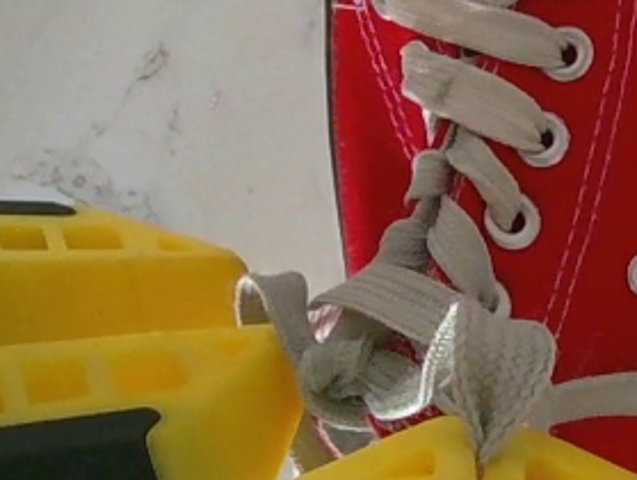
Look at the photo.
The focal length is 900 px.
I need to know which is nearer the camera, the spot at (382, 355) or the spot at (400, 451). -> The spot at (400, 451)
the spot at (12, 49) further than 24 centimetres from cam
Return a boolean. -> True
How far does the spot at (382, 355) sit from the spot at (553, 234)? -> 3.5 centimetres
does the spot at (562, 408) exceed 6.4 centimetres in distance from the camera
Return a boolean. -> True
Camera distance of the spot at (350, 348)? -> 14.0 centimetres
From the camera's viewpoint, is the spot at (229, 67) closer in than the spot at (553, 234)? Return a boolean. -> False
